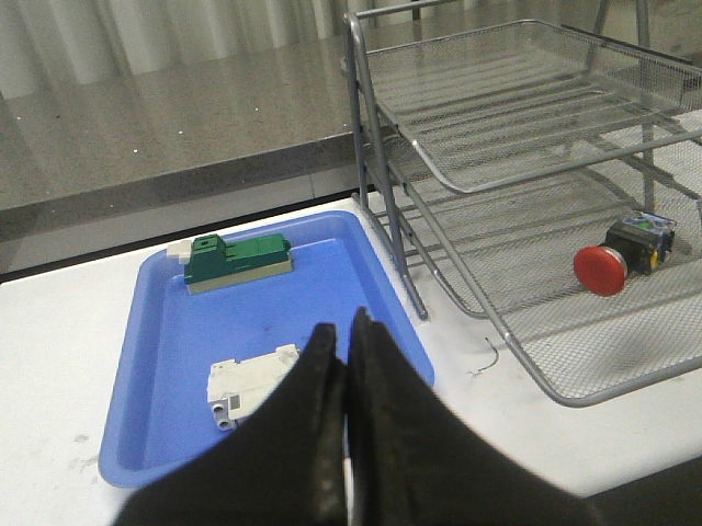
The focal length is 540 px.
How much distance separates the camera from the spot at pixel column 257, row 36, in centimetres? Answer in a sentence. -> Relative to the camera, the spot at pixel column 257, row 36 sits at a depth of 117.6 centimetres.
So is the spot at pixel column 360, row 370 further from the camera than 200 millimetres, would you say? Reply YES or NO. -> NO
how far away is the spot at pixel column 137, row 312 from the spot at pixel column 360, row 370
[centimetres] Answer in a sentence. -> In the real scene, the spot at pixel column 360, row 370 and the spot at pixel column 137, row 312 are separated by 50.0 centimetres, point to point.
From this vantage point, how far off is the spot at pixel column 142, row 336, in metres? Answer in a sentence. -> The estimated depth of the spot at pixel column 142, row 336 from the camera is 0.517 metres.
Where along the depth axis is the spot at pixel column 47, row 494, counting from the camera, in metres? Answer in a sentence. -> The spot at pixel column 47, row 494 has a depth from the camera of 0.413 metres.
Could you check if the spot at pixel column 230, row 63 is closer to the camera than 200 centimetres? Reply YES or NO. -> YES
